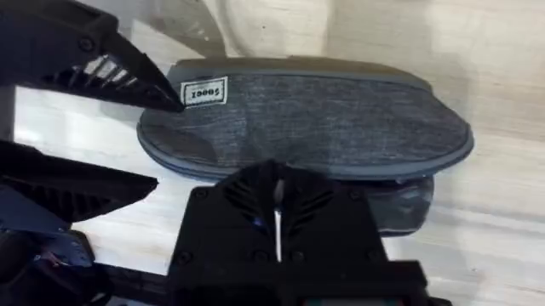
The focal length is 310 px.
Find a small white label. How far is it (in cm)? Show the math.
Position in the image: (204, 92)
Edges: (203, 81), (206, 105)
Apparent size = √((206 - 203)² + (105 - 81)²) = 24 px
Actual size ≈ 1.8 cm
Distance from the camera = focal length · actual size / apparent size = 310 · 1.8 / 24 = 23.2 cm
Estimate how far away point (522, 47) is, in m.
0.22
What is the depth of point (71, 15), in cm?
15.0
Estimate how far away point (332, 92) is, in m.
0.22
